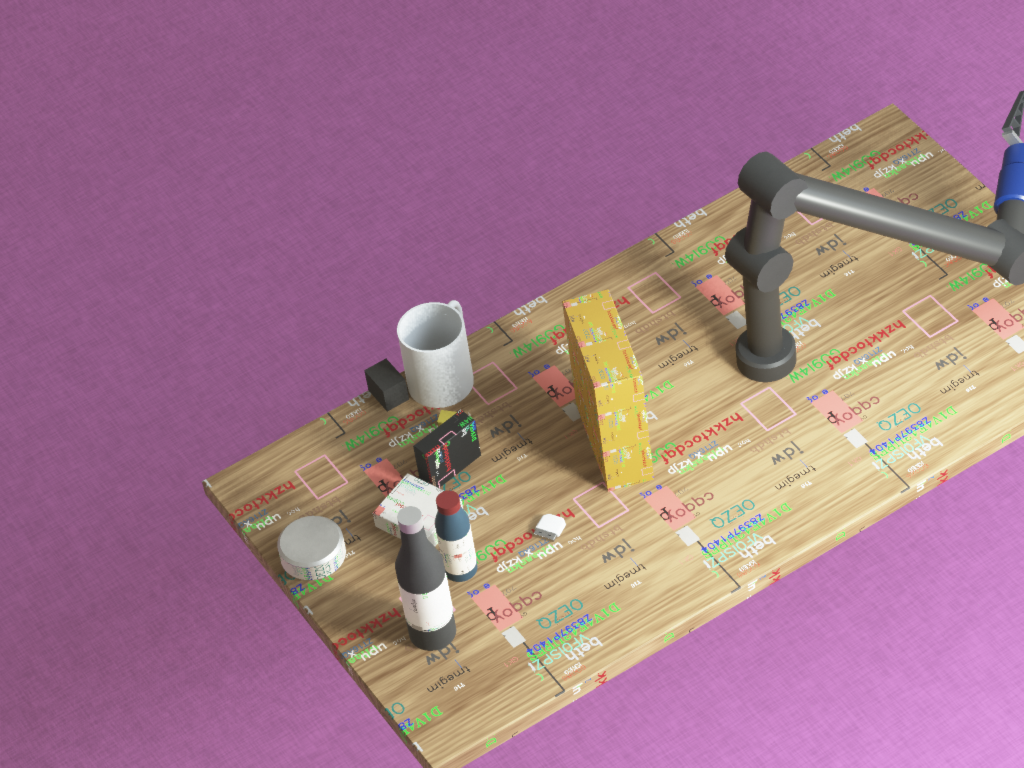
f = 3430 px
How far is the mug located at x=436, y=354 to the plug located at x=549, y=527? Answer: around 0.28 meters
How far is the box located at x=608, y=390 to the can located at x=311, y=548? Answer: around 0.44 meters
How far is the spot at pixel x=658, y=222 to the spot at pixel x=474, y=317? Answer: around 0.37 meters
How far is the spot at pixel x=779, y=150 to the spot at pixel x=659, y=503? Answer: around 1.67 meters
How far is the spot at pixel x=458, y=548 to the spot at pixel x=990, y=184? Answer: around 1.86 meters
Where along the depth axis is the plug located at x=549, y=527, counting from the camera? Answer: around 4.39 meters
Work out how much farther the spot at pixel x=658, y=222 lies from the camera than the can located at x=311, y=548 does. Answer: around 1.50 meters
